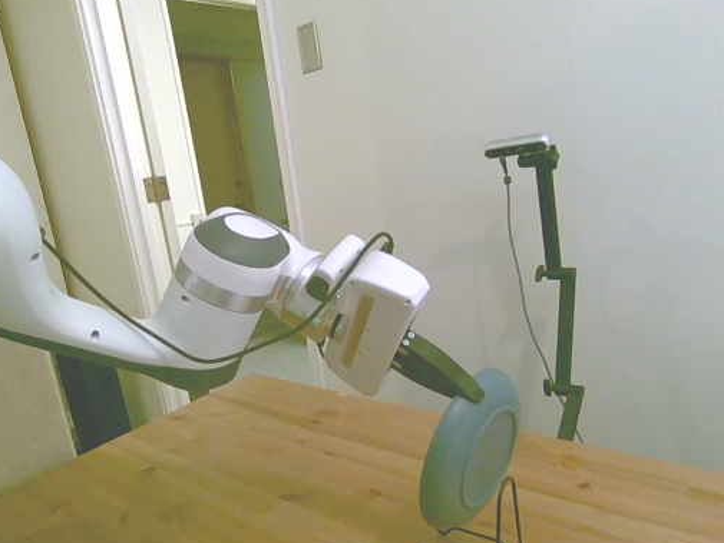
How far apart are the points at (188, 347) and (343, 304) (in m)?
0.156
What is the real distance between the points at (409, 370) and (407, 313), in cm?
9.1
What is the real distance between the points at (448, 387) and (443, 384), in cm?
0.5
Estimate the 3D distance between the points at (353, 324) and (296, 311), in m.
0.062
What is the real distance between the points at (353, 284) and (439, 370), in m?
0.129
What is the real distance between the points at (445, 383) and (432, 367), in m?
0.023
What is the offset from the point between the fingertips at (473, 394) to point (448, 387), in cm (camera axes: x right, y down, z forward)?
-2.6, -0.7, 0.1
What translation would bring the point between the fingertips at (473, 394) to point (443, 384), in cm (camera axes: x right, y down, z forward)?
-3.1, -1.0, 0.3
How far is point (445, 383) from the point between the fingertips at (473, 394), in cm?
3.3
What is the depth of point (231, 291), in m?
0.512
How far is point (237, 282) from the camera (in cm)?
51.0
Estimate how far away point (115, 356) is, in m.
0.508
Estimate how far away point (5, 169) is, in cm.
40.5
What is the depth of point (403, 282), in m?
0.518
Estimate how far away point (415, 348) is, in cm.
57.2
